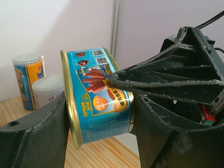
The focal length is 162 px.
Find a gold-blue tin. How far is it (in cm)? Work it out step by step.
Location: (97, 94)
Endpoints: (66, 100), (124, 90)
Size in pixels = √((124 - 66)² + (100 - 90)²) = 59 px
Physical size ≈ 4.5 cm
Distance = focal length × physical size / size in pixels = 162 × 4.5 / 59 = 12.4 cm
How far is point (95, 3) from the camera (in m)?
0.747
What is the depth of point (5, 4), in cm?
49.7
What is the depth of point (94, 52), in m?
0.166
